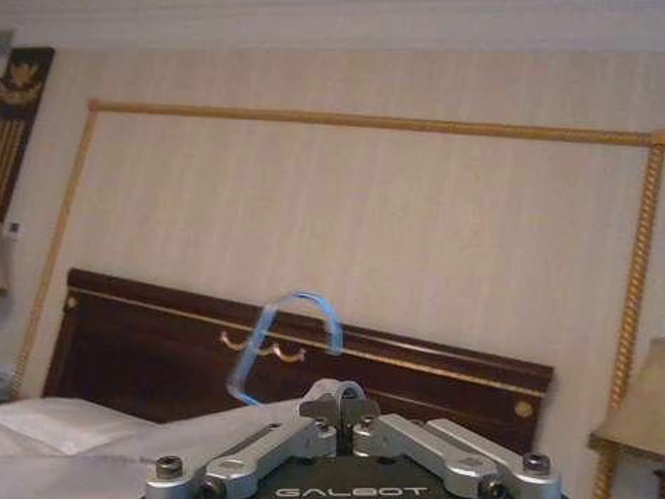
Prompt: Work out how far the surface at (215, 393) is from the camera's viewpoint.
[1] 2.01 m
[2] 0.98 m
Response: 1

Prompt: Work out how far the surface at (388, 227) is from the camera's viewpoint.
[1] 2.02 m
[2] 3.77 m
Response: 1

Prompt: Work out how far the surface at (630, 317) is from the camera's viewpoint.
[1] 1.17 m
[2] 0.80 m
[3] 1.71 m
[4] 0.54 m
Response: 3

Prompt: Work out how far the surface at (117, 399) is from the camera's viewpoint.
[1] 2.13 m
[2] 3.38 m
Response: 1

